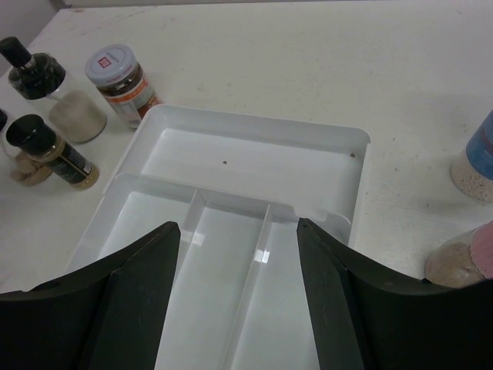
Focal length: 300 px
How far away does the white-lidded jar at (113,69) sit from the point where this was shot? A rough figure will do.
35 cm
Give your best guess for how wide the white-lidded jar at (113,69) is. A rough figure will do.
6 cm
Guess how far the white tray is from the lens. A rough figure will do.
36 cm
